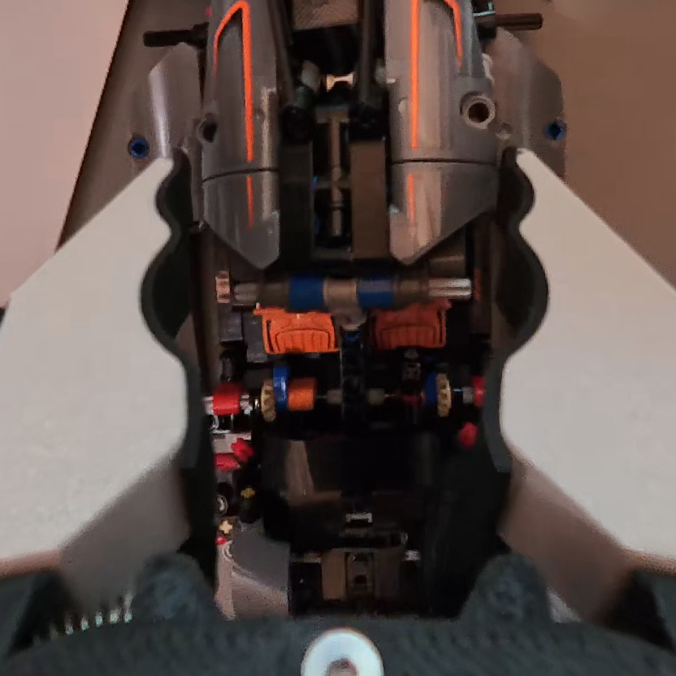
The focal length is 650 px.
The grey Lego car at pixel 327,32 is it farther from camera than the surface at 68,419? (Y/N) -> Y
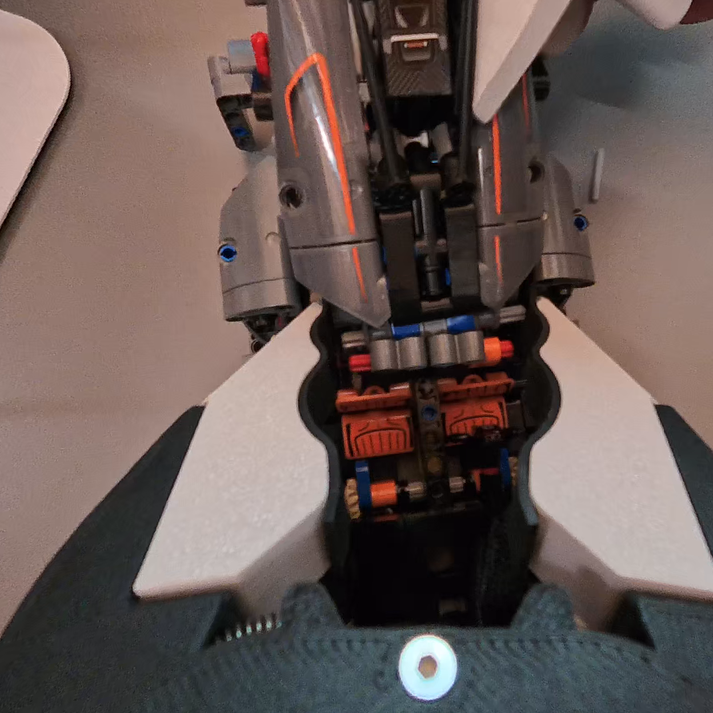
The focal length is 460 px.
The surface at 680,147 is it farther from camera than the surface at 668,20? (Y/N) -> Y
